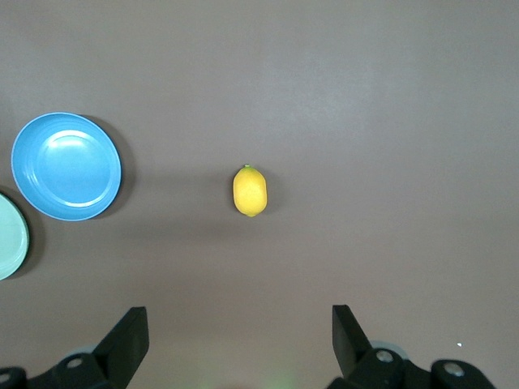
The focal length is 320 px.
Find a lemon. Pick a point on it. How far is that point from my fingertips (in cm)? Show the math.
Where the fingertips would meet: at (240, 309), depth ≈ 16.4 cm
Lemon: at (249, 191), depth ≈ 53.9 cm
Forward = object depth - fingertip depth = 53.9 - 16.4 = 37.5 cm
Right of the fingertips ≈ -1.0 cm
Down from the fingertips ≈ -6.7 cm
Total distance = √(forward² + right² + down²) = √(37.5² + (-1.0)² + (-6.7)²) = 38.1 cm
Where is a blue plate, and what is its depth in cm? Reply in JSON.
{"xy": [66, 165], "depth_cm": 58.7}
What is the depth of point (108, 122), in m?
0.575
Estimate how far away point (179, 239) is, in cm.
61.7
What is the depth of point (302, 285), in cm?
63.0
